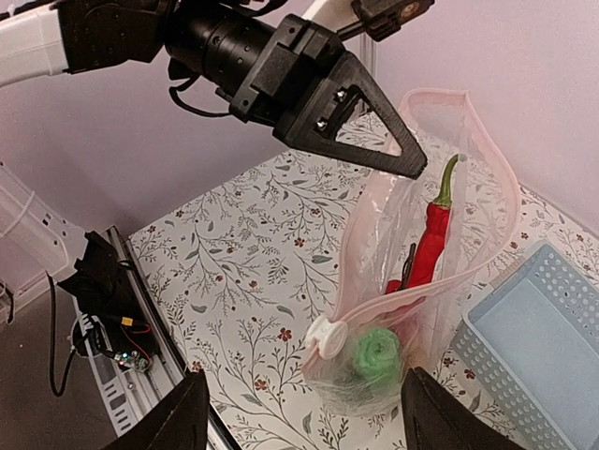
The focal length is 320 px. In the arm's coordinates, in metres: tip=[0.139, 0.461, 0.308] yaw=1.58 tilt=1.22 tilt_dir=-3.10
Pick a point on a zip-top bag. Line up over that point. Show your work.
Zip-top bag: at (374, 234)
Spot straight below the gripper: (328, 448)
Gap right in the image ≈ 0.039 m
Gap up in the image ≈ 0.091 m
Image right, in the arm's axes = (cos(yaw), sin(yaw)) = (cos(1.58), sin(1.58)) = (-0.009, 1.000)
Image up, in the arm's axes = (-sin(yaw), cos(yaw)) = (-1.000, -0.009)
Move = gap right · image right + gap up · image up = 0.039 · (-0.009, 1.000) + 0.091 · (-1.000, -0.009) = (-0.091, 0.038) m
Goal = tip + move = (0.139, 0.461) + (-0.091, 0.038) = (0.048, 0.499) m
Length of the move = √((-0.091)² + 0.038²) = 0.099 m
Lined up before moving (within 0.02 m)? 0.099 ≥ 0.02, so no
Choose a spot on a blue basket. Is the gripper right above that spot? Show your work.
Blue basket: at (490, 361)
Spot straight below the gripper: (328, 448)
Gap right in the image ≈ 0.191 m
Gap up in the image ≈ 0.063 m
Image right, in the arm's axes = (cos(yaw), sin(yaw)) = (cos(1.58), sin(1.58)) = (-0.009, 1.000)
Image up, in the arm's axes = (-sin(yaw), cos(yaw)) = (-1.000, -0.009)
Move = gap right · image right + gap up · image up = 0.191 · (-0.009, 1.000) + 0.063 · (-1.000, -0.009) = (-0.065, 0.190) m
Goal = tip + move = (0.139, 0.461) + (-0.065, 0.190) = (0.074, 0.651) m
Length of the move = √((-0.065)² + 0.190²) = 0.201 m
Lined up (within 0.02 m)? 0.201 ≥ 0.02, so no
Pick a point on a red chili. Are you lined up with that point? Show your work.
Red chili: at (431, 234)
Spot straight below the gripper: (328, 448)
Gap right in the image ≈ 0.098 m
Gap up in the image ≈ 0.134 m
Image right, in the arm's axes = (cos(yaw), sin(yaw)) = (cos(1.58), sin(1.58)) = (-0.009, 1.000)
Image up, in the arm's axes = (-sin(yaw), cos(yaw)) = (-1.000, -0.009)
Move = gap right · image right + gap up · image up = 0.098 · (-0.009, 1.000) + 0.134 · (-1.000, -0.009) = (-0.135, 0.097) m
Goal = tip + move = (0.139, 0.461) + (-0.135, 0.097) = (0.004, 0.558) m
Length of the move = √((-0.135)² + 0.097²) = 0.166 m
Lined up (within 0.02 m)? 0.166 ≥ 0.02, so no
